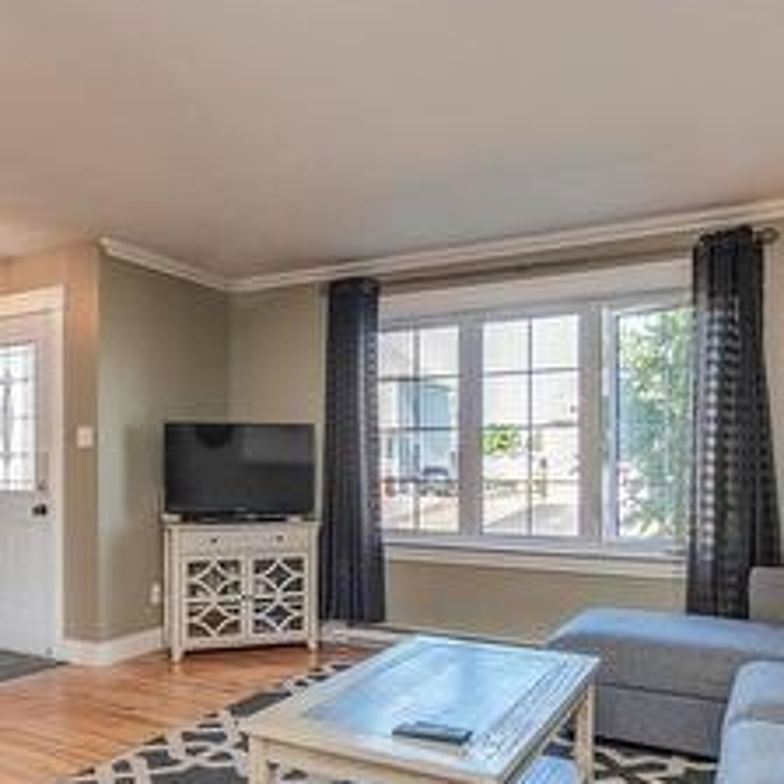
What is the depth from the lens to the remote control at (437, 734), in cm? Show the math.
Edges: (395, 726), (471, 738)
Real size across the view ≈ 19.2 cm
Apparent size = √((471 - 395)² + (738 - 726)²) = 77 px
Focal length ≈ 770 px
Depth = focal length × real size / apparent size = 770 × 19.2 / 77 = 192.0 cm
